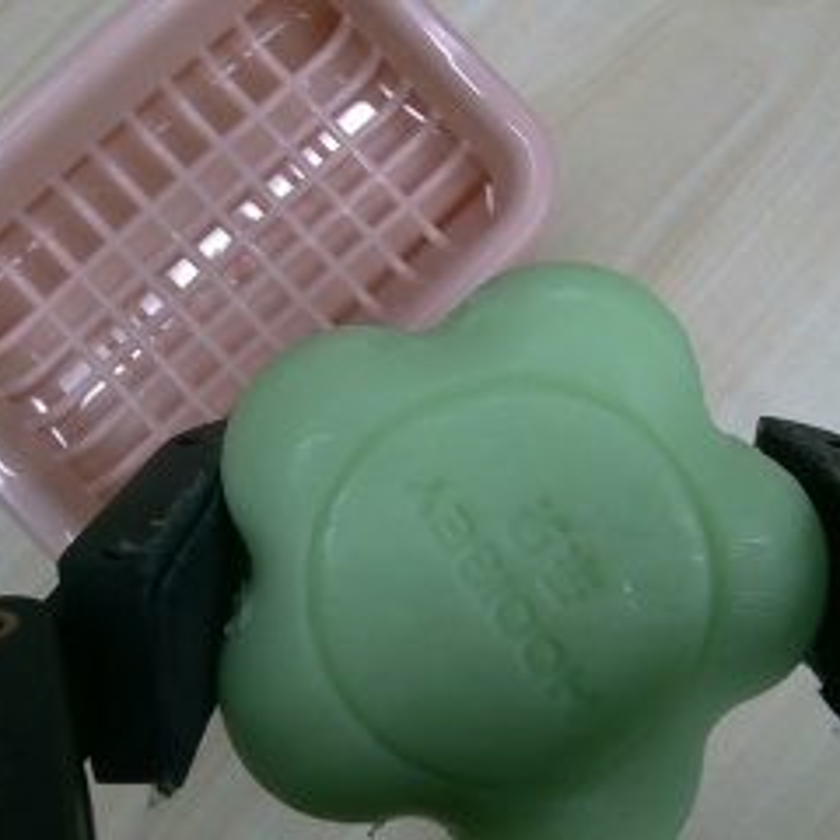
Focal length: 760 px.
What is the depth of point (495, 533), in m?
0.070
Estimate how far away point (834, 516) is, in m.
0.081
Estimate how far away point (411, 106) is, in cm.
15.8
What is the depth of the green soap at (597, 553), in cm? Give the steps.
Physical span ≈ 5.7 cm
Edge pixels: (253, 553), (824, 553)
Apparent span = 824 - 253 = 571 px
Distance = focal length * physical span / apparent span = 760 * 5.7 / 571 = 7.6 cm
